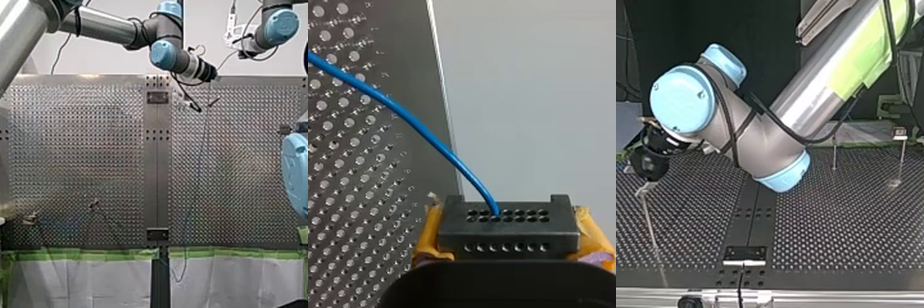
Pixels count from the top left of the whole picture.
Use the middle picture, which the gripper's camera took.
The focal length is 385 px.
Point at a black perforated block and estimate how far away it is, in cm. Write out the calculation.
Pixel: (510, 222)
Opposite edges: (439, 227), (575, 227)
Size in the image = 575 − 439 = 136 px
Actual size ≈ 4.0 cm
Distance = focal length × actual size ÷ size in the image = 385 × 4.0 ÷ 136 = 11.3 cm
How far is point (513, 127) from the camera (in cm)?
100.2
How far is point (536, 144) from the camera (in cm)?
104.7
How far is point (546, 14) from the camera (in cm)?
86.3
